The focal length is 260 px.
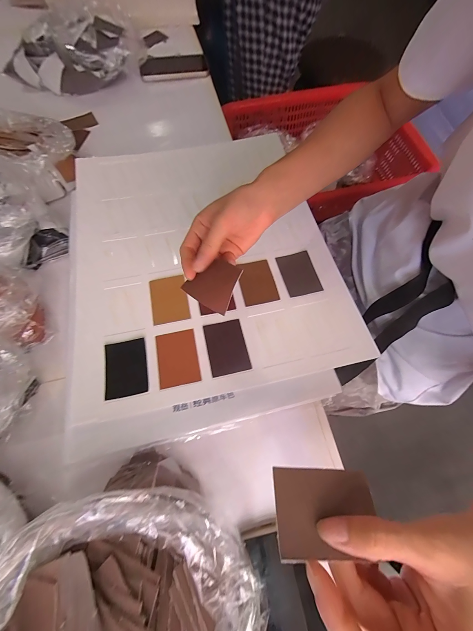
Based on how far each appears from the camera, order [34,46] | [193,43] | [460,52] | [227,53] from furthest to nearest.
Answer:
[227,53], [193,43], [34,46], [460,52]

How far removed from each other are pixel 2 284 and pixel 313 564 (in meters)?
0.426

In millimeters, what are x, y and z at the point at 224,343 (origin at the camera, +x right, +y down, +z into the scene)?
(-15, 35, 322)

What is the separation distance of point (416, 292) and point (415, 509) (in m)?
1.025

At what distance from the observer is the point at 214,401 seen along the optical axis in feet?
0.962

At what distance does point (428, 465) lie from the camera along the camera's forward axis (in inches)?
39.55

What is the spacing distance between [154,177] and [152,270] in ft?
0.628

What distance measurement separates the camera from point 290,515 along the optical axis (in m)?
0.163

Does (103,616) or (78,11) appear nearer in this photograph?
(103,616)

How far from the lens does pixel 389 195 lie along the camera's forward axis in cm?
40.2

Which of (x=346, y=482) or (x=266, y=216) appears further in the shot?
(x=266, y=216)

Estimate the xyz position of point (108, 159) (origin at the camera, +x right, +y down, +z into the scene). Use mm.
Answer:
(-218, -265, 447)

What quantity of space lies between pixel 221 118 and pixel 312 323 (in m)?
0.654

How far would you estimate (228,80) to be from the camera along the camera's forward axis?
0.904 metres

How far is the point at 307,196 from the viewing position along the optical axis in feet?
1.062

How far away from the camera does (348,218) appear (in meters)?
0.448

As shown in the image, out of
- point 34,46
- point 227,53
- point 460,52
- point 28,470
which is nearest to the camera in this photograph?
point 460,52

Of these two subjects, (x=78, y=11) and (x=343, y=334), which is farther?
(x=78, y=11)

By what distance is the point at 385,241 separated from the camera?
1.214ft

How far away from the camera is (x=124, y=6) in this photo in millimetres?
596

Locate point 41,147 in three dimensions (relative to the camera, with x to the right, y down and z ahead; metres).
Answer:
(-0.309, -0.265, 0.417)

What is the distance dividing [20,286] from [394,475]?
1.303 m

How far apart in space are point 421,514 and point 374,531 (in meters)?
1.111
